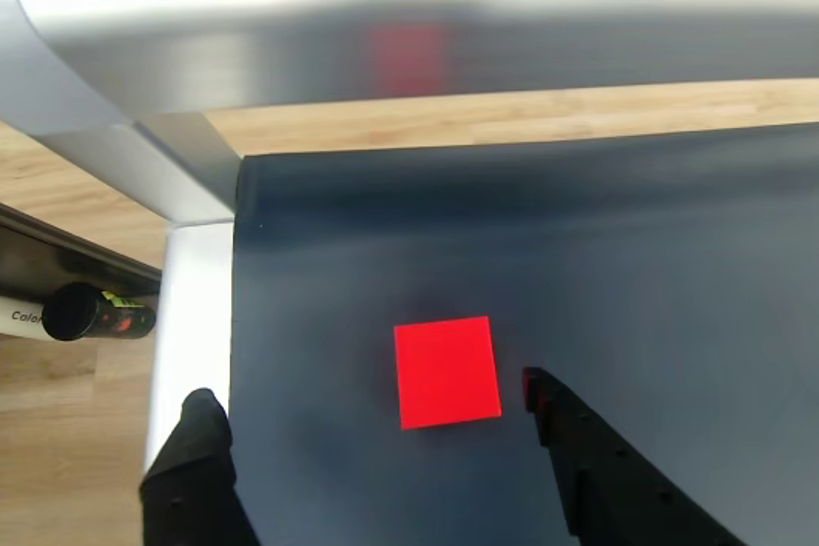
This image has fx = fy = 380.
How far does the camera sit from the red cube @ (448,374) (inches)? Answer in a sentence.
From the viewpoint of this photo, the red cube @ (448,374) is 4.5 in away.

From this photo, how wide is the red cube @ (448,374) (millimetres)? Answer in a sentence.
A gripper closing on the red cube @ (448,374) needs an opening of about 30 mm.

